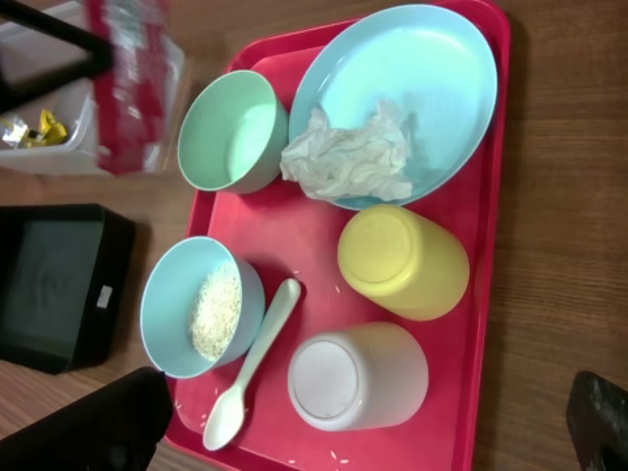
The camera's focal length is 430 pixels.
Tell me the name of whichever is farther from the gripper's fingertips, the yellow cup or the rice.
The rice.

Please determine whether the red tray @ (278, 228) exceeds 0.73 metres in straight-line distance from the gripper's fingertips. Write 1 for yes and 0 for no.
0

